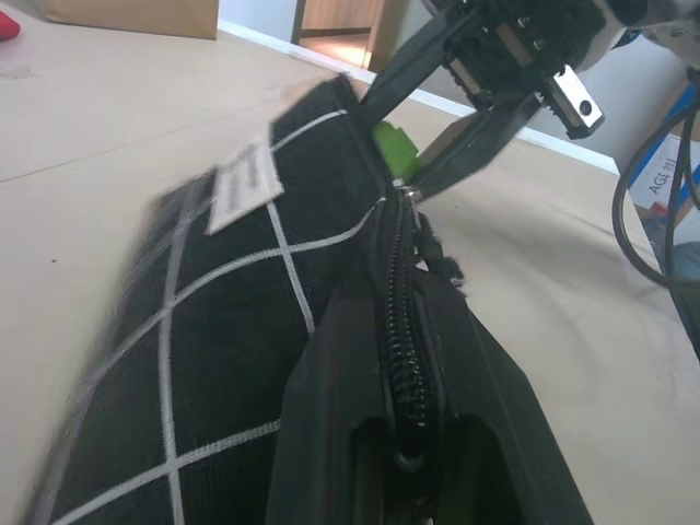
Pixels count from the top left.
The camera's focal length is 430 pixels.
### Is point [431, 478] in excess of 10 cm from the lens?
no

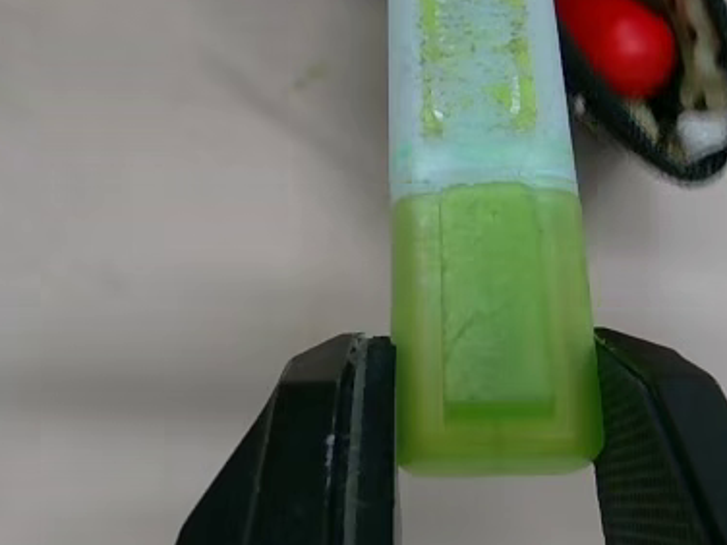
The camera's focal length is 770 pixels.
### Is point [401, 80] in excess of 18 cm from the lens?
no

